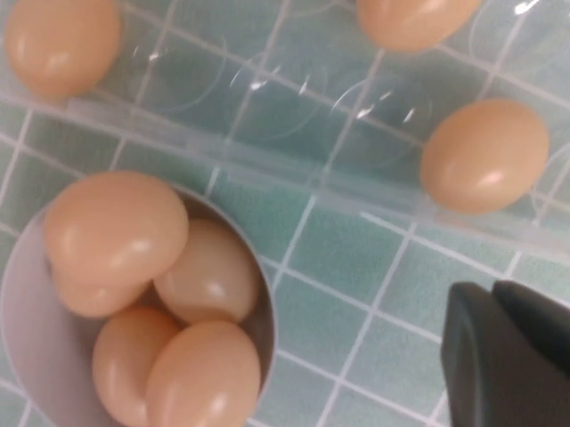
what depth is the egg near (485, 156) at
Around 7.7 in
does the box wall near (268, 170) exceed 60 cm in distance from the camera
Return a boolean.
False
